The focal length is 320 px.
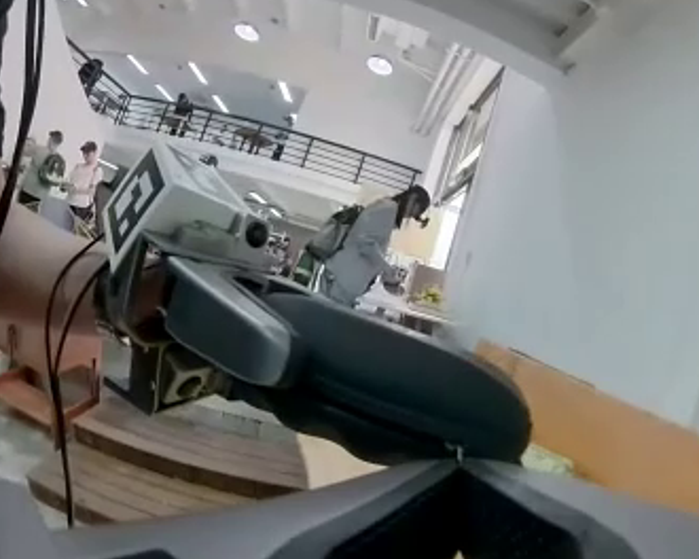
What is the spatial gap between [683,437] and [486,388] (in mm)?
750

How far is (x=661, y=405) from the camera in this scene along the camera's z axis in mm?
485

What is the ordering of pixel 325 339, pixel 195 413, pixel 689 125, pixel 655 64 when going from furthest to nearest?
pixel 195 413 → pixel 655 64 → pixel 689 125 → pixel 325 339

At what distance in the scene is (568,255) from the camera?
107.8 cm

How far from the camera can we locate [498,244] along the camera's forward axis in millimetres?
1835

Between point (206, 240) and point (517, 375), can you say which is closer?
point (206, 240)

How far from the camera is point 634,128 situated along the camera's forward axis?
0.817 meters

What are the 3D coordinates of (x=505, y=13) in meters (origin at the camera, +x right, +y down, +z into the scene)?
(0.761, -1.587, 1.419)

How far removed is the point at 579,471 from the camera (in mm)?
630

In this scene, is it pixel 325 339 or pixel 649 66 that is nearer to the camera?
pixel 325 339

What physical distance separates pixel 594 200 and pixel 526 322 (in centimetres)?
62.0

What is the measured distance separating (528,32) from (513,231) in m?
1.220

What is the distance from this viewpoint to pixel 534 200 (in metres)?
1.506

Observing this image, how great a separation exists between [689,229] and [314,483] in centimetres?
110.7

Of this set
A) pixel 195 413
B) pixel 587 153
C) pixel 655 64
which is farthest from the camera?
pixel 195 413

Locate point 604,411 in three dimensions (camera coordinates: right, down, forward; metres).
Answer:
(0.670, 0.367, 0.629)

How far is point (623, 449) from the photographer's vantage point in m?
0.521

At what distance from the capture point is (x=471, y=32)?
4.842ft

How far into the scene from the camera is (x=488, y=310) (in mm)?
1703

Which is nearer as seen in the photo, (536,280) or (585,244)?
(585,244)

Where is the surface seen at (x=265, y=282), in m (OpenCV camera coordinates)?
(-0.056, 0.002, 0.224)

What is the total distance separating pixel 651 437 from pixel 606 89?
1488 mm

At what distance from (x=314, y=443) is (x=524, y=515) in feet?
2.484
